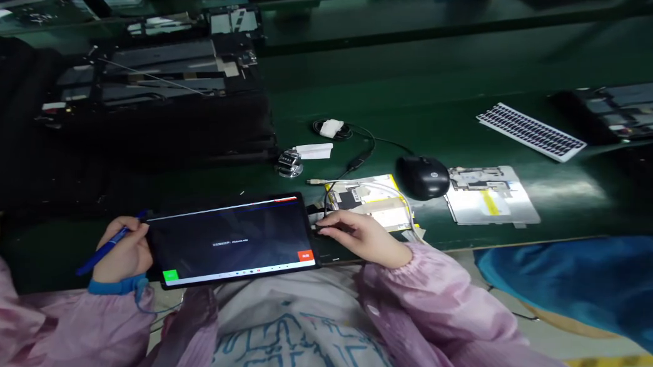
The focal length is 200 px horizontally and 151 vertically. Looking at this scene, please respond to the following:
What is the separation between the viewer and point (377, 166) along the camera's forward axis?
0.414m

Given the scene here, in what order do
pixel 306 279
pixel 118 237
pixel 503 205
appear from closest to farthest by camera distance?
pixel 118 237 → pixel 306 279 → pixel 503 205

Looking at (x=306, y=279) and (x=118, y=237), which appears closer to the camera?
(x=118, y=237)

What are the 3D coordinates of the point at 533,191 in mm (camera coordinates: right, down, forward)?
(352, 19, 444)

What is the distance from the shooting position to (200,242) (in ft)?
0.862

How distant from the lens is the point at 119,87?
18.5 centimetres

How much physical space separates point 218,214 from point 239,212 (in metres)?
0.030

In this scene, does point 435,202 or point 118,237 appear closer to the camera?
point 118,237

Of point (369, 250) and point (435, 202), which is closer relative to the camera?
point (369, 250)

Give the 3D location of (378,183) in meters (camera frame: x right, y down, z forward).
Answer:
(0.090, 0.001, 0.401)

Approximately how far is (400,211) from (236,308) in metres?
0.336

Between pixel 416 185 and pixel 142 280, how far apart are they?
0.470 metres

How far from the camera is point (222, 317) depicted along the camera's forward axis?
26.5cm

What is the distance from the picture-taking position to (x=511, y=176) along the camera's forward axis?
452 mm

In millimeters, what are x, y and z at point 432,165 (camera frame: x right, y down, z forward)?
(177, -42, 402)

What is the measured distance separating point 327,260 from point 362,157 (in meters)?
0.251

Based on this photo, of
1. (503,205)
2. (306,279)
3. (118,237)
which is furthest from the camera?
(503,205)

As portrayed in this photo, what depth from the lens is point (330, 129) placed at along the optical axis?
1.379 feet

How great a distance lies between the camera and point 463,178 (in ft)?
1.403

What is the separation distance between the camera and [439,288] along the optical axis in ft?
0.899

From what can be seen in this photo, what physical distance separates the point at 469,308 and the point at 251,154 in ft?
1.392

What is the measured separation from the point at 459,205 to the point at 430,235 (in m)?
0.092

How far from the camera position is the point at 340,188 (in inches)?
15.00
